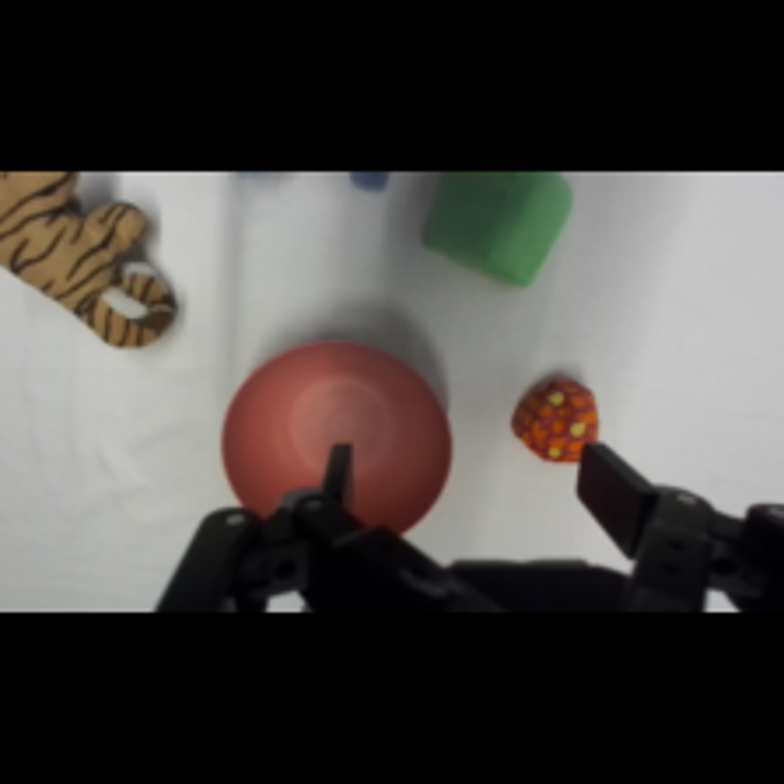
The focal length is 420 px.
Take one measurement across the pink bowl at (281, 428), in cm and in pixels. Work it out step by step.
True size ~ 17.0 cm
Edges: (229, 422), (448, 445)
Size in the image = sqrt((448 - 229)**2 + (445 - 422)**2) = 220 px
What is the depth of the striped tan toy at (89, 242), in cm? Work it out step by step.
True size ~ 7.9 cm
Edges: (50, 296), (118, 203)
Size in the image = sqrt((118 - 50)**2 + (296 - 203)**2) = 115 px
Distance from the camera = focal length * true size / size in the image = 420 * 7.9 / 115 = 28.9 cm
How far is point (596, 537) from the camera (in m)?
0.418
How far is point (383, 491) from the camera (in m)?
0.377
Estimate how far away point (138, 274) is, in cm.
31.4
